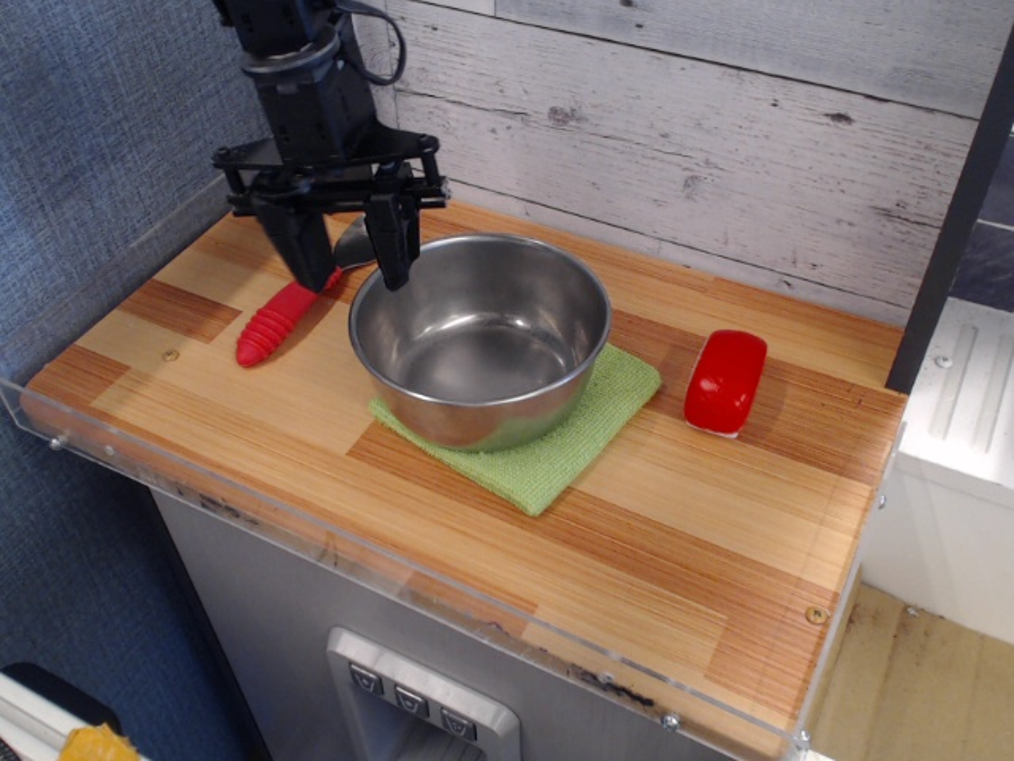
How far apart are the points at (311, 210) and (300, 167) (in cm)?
2.8
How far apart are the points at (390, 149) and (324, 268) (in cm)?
8.0
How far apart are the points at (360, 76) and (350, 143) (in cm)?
3.1
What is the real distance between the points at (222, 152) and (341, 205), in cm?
5.7
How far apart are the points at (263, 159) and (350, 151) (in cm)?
3.9
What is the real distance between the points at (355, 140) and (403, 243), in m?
0.047
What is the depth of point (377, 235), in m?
0.411
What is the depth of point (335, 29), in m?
0.386
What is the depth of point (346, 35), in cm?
39.4
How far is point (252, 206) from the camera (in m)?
0.427
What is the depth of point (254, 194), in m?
0.416
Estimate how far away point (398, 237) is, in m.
0.409
